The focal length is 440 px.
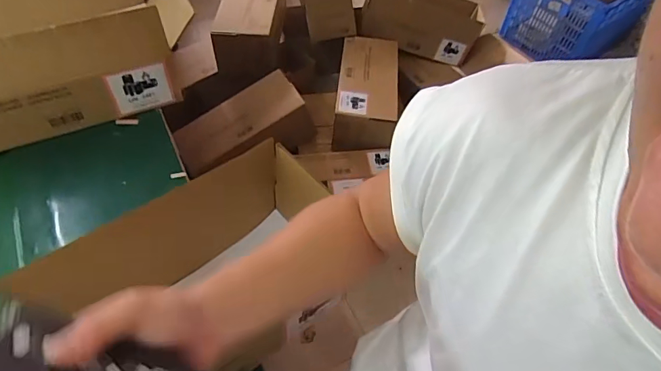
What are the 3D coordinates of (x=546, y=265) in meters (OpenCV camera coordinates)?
(0.111, 0.041, 0.229)

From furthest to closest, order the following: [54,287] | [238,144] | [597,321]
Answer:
[238,144] > [54,287] > [597,321]

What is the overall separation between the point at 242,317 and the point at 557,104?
0.286m

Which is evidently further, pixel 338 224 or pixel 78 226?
pixel 78 226

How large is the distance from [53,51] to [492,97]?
0.811 meters

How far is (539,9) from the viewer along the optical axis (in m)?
2.064

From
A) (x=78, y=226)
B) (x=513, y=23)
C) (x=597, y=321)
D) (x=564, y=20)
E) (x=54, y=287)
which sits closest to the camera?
(x=597, y=321)

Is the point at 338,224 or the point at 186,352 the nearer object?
the point at 186,352

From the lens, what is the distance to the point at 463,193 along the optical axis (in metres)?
0.259

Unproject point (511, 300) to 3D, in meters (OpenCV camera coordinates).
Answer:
(0.100, 0.063, 0.244)

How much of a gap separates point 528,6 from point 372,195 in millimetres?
2184

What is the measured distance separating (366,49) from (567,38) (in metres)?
0.997

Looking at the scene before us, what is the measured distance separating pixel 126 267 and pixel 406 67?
1543 millimetres

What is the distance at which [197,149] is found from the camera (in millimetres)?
1696

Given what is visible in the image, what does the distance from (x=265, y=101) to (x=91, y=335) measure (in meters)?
1.392

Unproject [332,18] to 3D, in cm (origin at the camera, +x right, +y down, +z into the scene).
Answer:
(0.7, -67.6, 179.8)

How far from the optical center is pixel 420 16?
1.809 meters

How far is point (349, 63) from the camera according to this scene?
1775 millimetres

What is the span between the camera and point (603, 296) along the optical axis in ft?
0.682

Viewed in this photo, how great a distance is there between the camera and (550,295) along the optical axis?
8.94 inches

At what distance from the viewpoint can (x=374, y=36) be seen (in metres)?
1.842

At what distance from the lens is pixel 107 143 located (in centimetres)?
91.0

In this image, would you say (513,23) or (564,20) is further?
(513,23)
